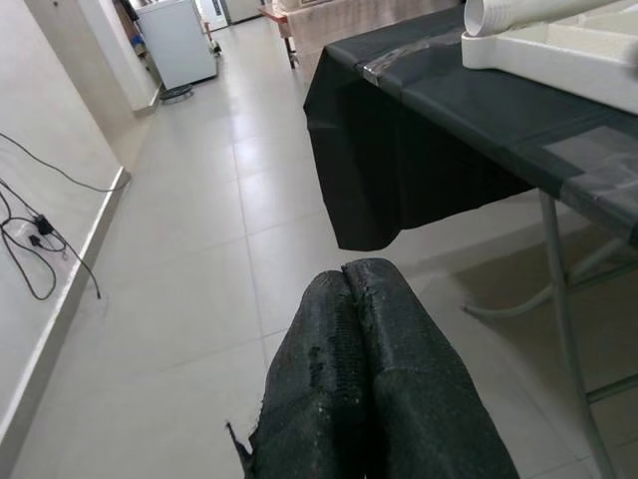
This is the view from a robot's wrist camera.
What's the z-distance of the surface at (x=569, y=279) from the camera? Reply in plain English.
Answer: I'd say 644 millimeters.
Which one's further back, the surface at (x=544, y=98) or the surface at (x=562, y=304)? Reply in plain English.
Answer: I'd go with the surface at (x=562, y=304).
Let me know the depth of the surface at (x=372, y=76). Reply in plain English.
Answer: Around 568 millimeters.
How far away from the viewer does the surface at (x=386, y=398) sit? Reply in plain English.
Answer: Depth: 62 millimeters.
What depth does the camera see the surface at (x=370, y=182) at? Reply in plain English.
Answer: Approximately 876 millimeters.
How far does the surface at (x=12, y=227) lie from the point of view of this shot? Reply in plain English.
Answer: It's 1206 millimeters away.
